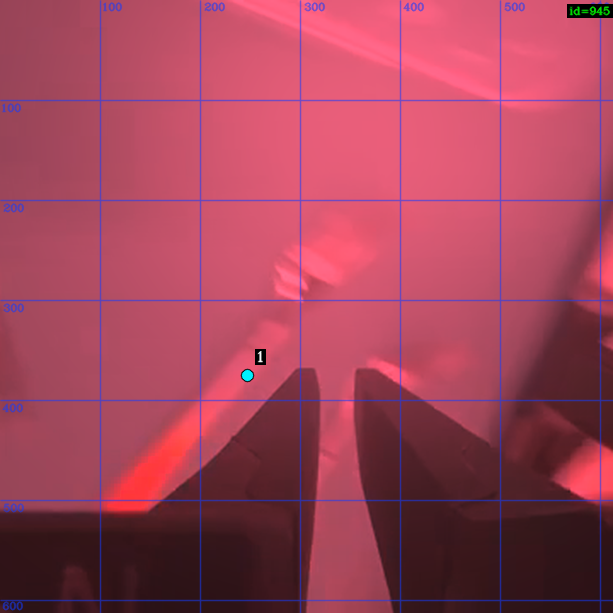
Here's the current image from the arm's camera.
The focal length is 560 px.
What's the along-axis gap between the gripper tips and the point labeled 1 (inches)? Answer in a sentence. The remaining forward travel before the fingers are even with the point labeled 1 is 4.4 inches.
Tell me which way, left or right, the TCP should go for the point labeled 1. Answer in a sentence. Relative to the gripper, the point labeled 1 is on the left.
